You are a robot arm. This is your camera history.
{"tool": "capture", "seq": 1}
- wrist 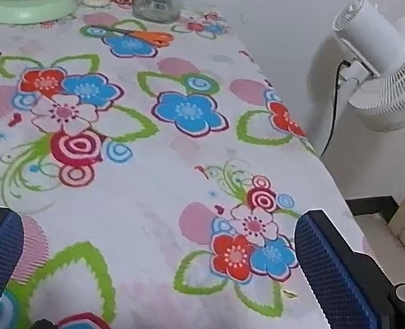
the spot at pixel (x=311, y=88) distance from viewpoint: 92 cm.
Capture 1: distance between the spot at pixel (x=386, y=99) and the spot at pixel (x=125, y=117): 53 cm.
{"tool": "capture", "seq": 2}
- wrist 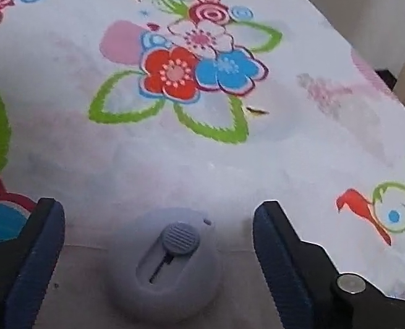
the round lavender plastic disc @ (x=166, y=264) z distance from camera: 12 cm.
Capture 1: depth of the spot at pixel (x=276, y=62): 85 cm.
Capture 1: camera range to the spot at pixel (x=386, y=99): 67 cm.
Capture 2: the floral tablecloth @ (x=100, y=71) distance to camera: 19 cm.
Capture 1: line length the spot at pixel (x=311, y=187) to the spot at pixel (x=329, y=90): 67 cm.
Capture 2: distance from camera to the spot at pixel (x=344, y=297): 8 cm.
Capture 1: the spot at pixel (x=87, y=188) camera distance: 29 cm.
